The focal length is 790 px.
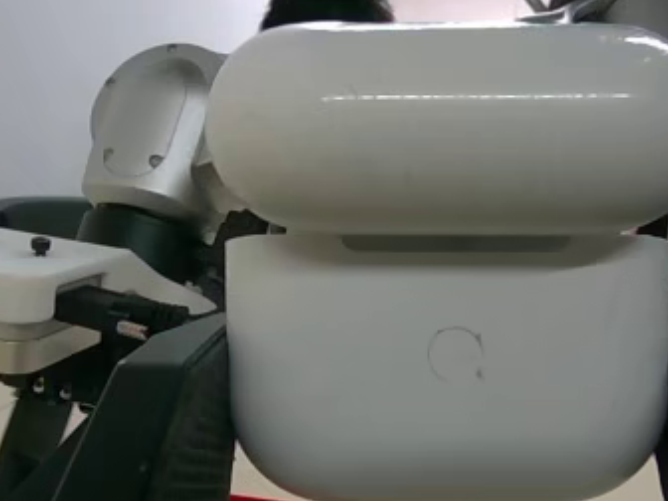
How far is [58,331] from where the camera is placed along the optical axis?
20.3 centimetres

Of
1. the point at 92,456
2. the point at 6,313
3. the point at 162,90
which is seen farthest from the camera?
the point at 162,90

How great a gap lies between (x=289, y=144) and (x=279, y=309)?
0.064 ft

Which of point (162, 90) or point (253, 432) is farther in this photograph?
point (162, 90)

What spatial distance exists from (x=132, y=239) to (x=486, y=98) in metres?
0.21

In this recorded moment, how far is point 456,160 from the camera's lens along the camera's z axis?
0.08m

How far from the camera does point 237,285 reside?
0.09 meters

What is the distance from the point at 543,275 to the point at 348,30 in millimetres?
33

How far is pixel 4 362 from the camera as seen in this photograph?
194 mm

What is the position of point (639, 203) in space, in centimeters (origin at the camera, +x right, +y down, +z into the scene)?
(3.1, -0.5, 7.7)

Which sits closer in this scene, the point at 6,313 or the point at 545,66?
the point at 545,66

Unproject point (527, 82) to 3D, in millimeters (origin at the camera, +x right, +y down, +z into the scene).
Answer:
(19, -16, 76)

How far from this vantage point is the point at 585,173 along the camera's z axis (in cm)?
7.5

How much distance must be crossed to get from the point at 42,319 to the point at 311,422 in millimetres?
130

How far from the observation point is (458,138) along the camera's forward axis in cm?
7.5

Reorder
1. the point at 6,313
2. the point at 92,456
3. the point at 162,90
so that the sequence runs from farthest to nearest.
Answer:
the point at 162,90, the point at 6,313, the point at 92,456

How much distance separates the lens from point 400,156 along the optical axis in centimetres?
7.7

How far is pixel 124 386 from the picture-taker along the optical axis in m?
0.08

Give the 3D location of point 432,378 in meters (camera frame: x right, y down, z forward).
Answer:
(0.011, 0.014, 0.084)

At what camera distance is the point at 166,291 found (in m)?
0.24

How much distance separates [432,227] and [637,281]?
2.4cm

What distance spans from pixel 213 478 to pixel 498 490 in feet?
0.10
